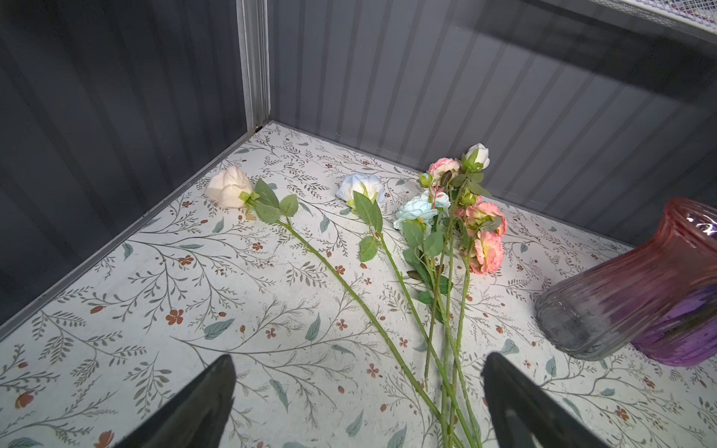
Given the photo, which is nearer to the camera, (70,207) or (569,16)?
(70,207)

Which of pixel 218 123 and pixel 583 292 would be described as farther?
pixel 218 123

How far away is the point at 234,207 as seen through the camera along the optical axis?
1.307 feet

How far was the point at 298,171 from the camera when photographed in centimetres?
52.0

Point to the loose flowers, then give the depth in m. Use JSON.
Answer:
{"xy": [438, 240], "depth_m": 0.374}

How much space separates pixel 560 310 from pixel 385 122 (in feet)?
1.590

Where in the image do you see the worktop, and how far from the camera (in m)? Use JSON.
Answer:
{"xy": [155, 310], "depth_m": 0.291}

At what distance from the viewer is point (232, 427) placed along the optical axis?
0.783 feet

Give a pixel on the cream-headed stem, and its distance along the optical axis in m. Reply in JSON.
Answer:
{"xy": [229, 186], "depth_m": 0.377}

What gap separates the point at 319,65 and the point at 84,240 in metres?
0.510

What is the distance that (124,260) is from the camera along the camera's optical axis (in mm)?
321

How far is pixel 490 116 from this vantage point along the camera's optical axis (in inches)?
21.53

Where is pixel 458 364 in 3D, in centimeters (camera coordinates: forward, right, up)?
(30.7, 12.1, -16.0)

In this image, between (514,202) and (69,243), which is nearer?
(69,243)

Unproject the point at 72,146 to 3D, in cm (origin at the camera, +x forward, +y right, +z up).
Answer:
(30.3, -34.6, 8.9)

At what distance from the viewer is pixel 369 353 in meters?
0.311

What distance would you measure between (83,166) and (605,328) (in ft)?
2.279

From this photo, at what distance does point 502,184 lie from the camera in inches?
25.00

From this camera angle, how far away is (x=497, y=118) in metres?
0.546

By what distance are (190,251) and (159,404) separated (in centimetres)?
17.3
